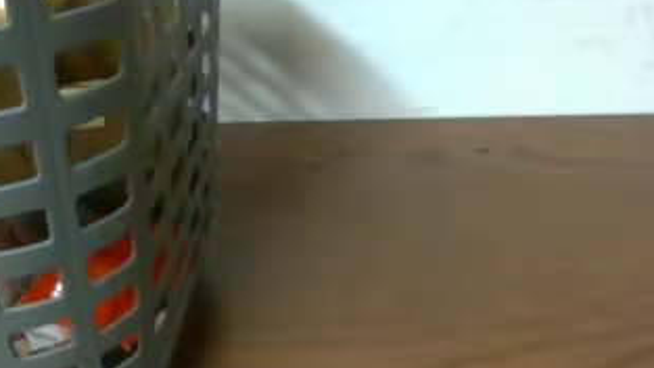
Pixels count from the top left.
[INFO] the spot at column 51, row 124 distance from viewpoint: 0.183 m
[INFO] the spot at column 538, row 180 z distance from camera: 0.528 m
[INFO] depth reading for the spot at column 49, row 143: 0.185 m
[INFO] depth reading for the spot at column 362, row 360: 0.354 m
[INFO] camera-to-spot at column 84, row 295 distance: 0.222 m
